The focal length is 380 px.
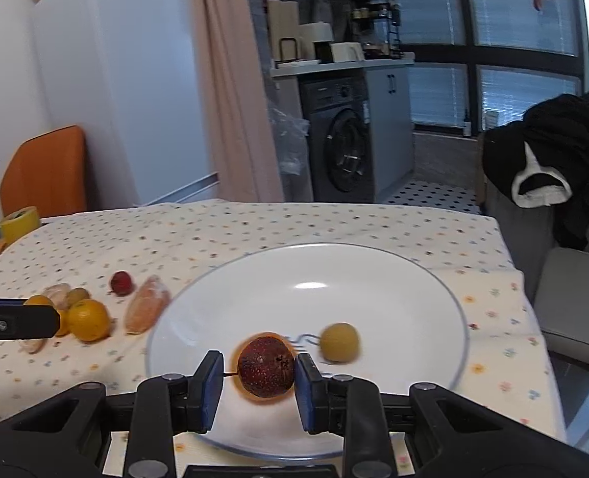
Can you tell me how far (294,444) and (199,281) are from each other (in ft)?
0.51

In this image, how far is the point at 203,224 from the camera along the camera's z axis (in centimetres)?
48.6

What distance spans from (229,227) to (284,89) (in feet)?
4.11

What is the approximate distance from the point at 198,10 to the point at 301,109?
648 millimetres

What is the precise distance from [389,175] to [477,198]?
603 millimetres

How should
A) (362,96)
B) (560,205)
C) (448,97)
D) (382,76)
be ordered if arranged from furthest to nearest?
1. (448,97)
2. (382,76)
3. (362,96)
4. (560,205)

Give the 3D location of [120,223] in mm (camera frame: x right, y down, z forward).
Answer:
(-270, -28, 552)

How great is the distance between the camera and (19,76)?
3.537ft

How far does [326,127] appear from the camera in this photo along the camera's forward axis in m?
1.73

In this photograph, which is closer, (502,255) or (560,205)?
(502,255)

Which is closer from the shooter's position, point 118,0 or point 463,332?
point 463,332

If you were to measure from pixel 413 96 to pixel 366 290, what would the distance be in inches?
104.88

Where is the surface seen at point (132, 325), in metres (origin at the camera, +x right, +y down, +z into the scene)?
(-0.136, 0.072, 0.296)

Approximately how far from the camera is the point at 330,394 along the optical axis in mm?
100

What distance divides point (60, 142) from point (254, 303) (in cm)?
113.2

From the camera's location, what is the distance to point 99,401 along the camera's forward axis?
75 millimetres

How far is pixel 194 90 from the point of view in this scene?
1155 millimetres

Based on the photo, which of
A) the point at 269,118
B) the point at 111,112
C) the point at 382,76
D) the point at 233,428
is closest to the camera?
the point at 233,428

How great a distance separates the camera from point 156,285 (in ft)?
1.09

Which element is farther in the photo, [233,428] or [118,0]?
[118,0]

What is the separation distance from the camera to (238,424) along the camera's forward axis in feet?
0.66

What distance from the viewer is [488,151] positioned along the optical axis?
970 millimetres

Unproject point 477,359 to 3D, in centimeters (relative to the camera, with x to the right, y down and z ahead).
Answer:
(12.4, 7.7, 22.6)
